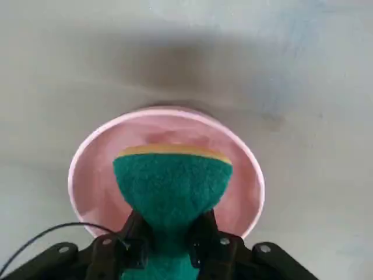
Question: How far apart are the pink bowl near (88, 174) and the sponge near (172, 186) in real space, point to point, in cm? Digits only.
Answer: 8.1

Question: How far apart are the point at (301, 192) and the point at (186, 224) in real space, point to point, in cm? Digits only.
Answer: 14.8

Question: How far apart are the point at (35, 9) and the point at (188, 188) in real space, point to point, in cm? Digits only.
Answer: 15.7

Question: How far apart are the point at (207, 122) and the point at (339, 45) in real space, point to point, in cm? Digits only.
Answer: 11.6

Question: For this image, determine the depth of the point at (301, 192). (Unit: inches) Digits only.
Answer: 8.6

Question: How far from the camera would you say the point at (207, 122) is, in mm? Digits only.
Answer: 129

